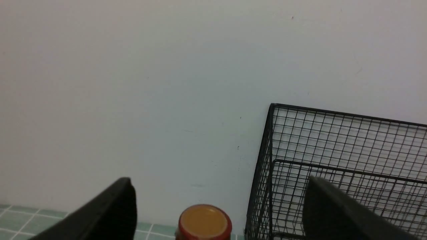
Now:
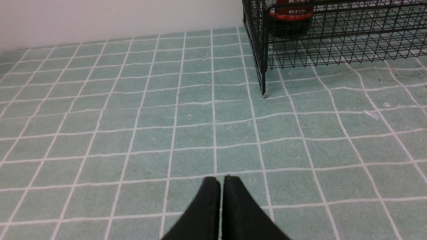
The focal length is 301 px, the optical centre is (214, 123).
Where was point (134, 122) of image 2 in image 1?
out of view
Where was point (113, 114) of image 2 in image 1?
out of view
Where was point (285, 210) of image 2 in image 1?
out of view
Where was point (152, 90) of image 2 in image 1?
out of view
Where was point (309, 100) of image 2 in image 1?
out of view
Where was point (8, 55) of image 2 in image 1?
out of view
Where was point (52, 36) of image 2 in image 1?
[37, 202]
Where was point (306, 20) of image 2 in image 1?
out of view
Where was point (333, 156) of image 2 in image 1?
out of view
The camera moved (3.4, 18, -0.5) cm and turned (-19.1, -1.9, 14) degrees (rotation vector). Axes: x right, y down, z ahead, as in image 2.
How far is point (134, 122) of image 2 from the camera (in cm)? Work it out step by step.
In image 1: out of view, so can't triangulate
Depth by eye ≈ 36.7 cm
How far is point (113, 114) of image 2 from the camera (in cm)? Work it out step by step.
In image 1: out of view, so can't triangulate
Depth by eye ≈ 38.2 cm
